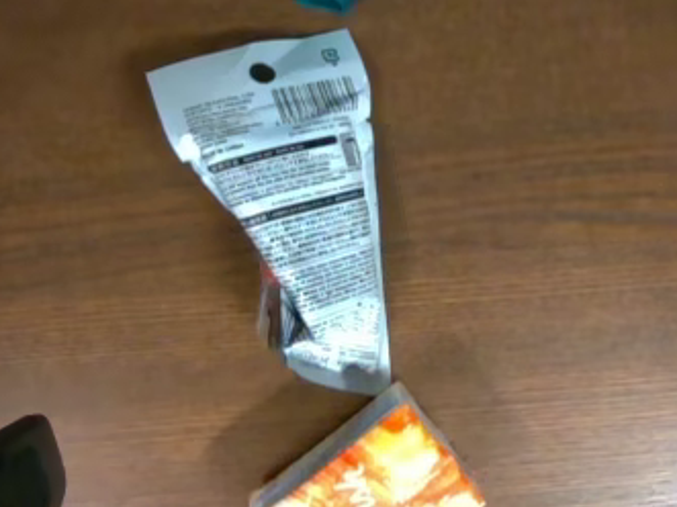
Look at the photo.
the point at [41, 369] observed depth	27 cm.
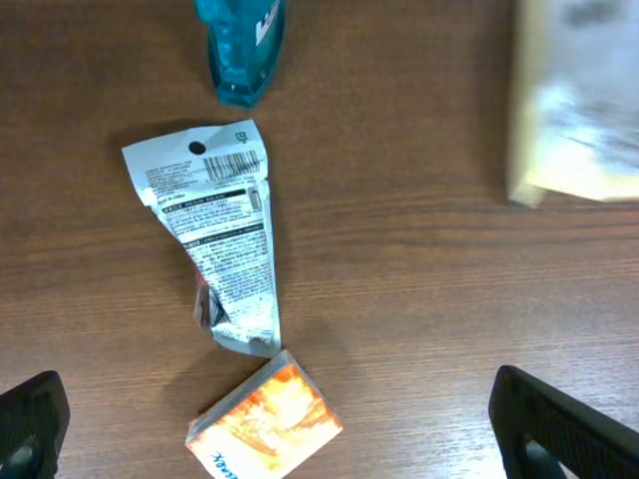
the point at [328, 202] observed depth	27 cm.
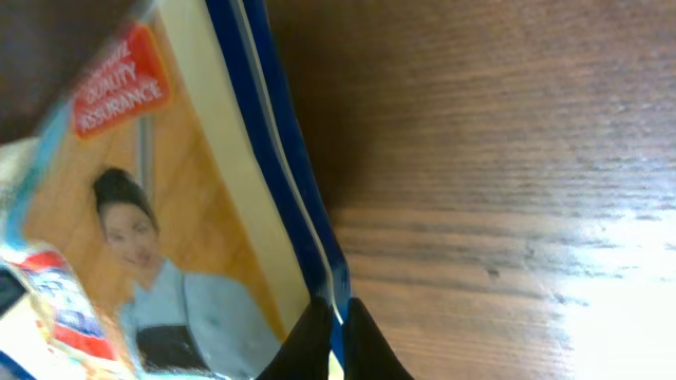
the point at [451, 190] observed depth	10 cm.
